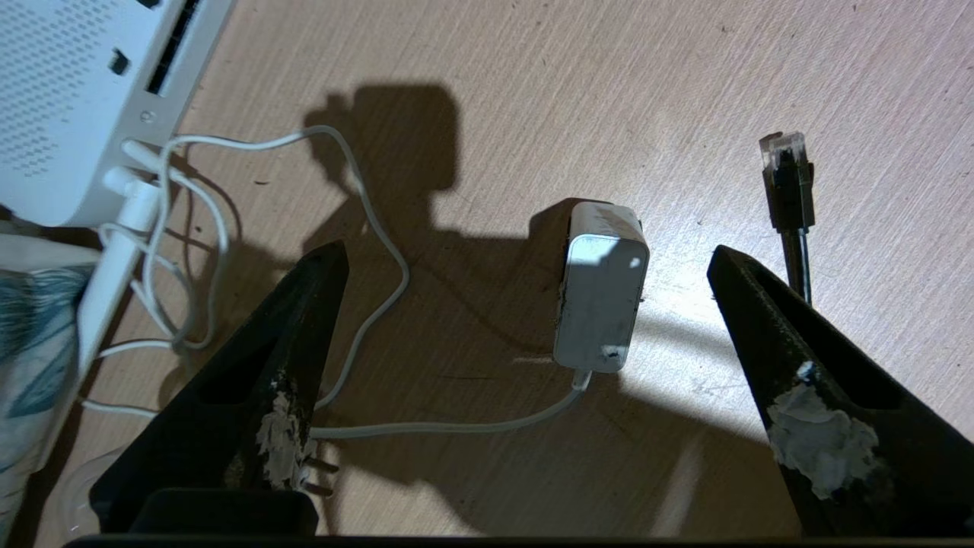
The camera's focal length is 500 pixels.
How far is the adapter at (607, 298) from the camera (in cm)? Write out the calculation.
Actual size ≈ 2.8 cm
Edges: (560, 291), (639, 303)
Apparent size = sqrt((639 - 560)^2 + (303 - 291)^2) = 80 px
Depth = focal length * actual size / apparent size = 500 * 2.8 / 80 = 17.5 cm
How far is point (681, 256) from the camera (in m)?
0.225
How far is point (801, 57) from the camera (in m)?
0.215
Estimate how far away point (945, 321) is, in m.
0.213
